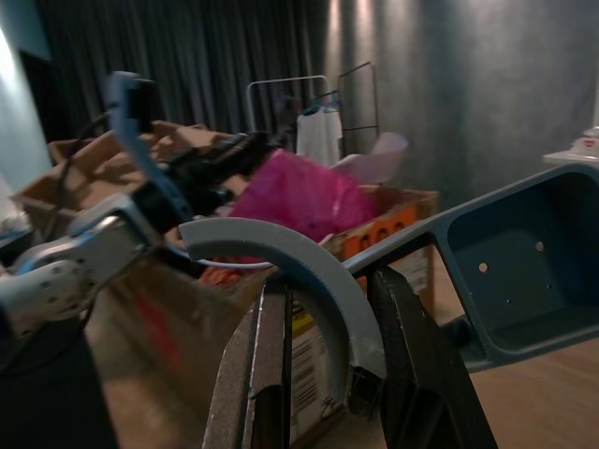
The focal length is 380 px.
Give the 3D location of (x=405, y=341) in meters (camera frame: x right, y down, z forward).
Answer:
(0.020, 0.023, 0.070)

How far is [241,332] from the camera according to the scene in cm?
7.8

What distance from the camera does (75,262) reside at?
0.904 ft

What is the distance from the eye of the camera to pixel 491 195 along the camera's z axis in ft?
0.366

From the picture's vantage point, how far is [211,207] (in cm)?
32.6

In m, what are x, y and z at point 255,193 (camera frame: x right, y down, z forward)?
(-0.040, -0.024, 0.346)

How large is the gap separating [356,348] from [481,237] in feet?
0.222

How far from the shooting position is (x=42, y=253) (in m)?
0.270

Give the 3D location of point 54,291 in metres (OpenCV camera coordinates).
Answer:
(-0.171, 0.050, 0.265)

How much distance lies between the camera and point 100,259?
0.932 ft

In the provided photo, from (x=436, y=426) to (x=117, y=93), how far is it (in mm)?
285

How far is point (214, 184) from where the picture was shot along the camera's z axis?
325 mm

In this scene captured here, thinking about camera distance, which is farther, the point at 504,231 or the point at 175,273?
the point at 175,273

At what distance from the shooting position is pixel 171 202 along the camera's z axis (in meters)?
0.303

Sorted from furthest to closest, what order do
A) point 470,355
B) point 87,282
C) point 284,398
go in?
point 87,282
point 470,355
point 284,398

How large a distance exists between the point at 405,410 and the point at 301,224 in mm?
291

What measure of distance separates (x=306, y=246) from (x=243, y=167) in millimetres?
268

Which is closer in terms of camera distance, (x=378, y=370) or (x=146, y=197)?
(x=378, y=370)

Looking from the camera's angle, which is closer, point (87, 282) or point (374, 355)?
point (374, 355)

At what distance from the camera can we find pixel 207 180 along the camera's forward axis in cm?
31.9

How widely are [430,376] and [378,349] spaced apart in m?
0.012

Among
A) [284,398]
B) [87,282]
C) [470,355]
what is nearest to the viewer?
[284,398]
